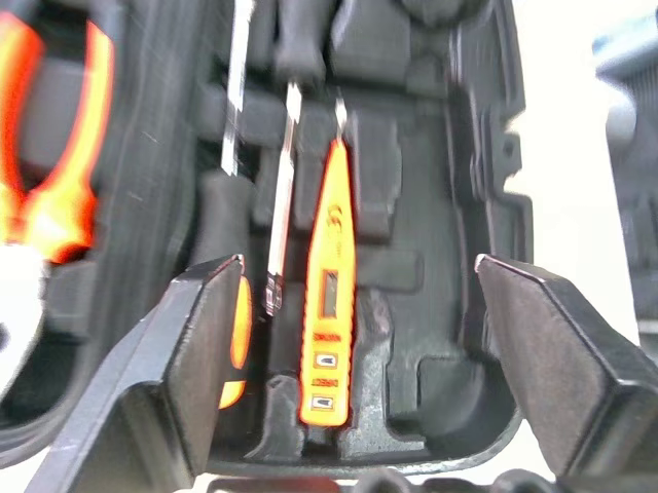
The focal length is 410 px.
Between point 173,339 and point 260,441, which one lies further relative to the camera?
point 260,441

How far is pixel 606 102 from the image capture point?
0.342 metres

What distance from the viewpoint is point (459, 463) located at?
0.445 ft

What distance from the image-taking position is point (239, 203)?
0.495 ft

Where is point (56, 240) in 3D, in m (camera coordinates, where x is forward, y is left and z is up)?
(0.135, 0.091, 0.003)

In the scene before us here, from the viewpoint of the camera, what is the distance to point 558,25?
226 millimetres

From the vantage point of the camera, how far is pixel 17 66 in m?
0.147

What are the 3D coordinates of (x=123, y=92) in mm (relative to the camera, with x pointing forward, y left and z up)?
(148, 75, 57)

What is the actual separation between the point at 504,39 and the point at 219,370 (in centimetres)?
18.4

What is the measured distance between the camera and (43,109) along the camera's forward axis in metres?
0.150

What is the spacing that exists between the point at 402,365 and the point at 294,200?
3.11 inches

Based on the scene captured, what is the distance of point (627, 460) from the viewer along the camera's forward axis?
0.063 meters

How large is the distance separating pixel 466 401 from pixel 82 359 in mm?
137

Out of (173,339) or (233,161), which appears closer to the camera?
(173,339)

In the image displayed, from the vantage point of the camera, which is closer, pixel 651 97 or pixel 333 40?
pixel 333 40

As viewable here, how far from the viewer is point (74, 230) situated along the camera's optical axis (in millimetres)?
136

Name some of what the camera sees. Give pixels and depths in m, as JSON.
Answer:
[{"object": "orange tester", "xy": [326, 308], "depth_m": 0.148}, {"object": "screwdriver", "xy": [242, 327], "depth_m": 0.140}]

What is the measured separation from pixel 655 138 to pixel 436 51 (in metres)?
0.278
